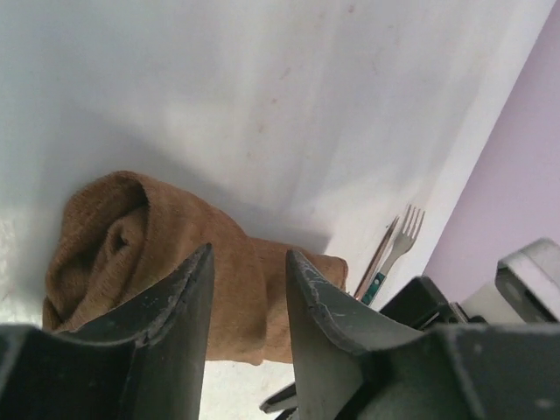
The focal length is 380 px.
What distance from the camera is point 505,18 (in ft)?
1.46

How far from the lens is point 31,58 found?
0.333 ft

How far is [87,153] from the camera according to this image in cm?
12.7

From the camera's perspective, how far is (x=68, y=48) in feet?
0.35

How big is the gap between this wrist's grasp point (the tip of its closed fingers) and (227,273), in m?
0.04

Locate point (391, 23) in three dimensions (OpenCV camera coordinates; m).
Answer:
(0.072, -0.122, 0.251)

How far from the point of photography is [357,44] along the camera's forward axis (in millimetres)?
230

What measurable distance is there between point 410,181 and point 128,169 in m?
0.37

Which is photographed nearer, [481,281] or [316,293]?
[316,293]

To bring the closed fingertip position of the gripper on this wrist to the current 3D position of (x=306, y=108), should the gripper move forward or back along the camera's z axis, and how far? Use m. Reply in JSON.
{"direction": "forward", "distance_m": 0.070}

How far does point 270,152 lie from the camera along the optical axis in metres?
0.21

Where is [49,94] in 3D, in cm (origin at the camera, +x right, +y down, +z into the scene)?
(-7.0, -3.5, 10.9)

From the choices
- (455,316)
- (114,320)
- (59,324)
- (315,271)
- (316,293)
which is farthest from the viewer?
(455,316)

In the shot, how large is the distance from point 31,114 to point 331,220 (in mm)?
247

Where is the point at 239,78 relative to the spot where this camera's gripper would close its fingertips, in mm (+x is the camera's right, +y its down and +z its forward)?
(-5, -78, 19)

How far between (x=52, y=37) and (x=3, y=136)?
1.27 inches

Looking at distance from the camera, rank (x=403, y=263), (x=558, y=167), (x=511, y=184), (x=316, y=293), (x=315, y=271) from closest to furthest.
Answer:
(x=316, y=293) → (x=315, y=271) → (x=403, y=263) → (x=558, y=167) → (x=511, y=184)

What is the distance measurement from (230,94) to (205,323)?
0.331 feet

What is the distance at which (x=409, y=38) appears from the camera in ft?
0.93

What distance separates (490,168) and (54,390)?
0.84 metres

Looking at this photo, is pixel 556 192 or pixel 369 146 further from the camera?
pixel 556 192

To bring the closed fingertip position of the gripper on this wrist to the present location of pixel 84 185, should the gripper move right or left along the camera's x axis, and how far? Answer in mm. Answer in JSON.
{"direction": "left", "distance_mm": 58}

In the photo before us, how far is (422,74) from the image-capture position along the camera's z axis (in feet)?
1.09

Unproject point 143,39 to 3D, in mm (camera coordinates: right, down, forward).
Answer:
(-47, -58, 125)

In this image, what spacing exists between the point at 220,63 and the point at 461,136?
1.549 ft

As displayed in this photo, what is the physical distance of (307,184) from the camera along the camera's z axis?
260mm
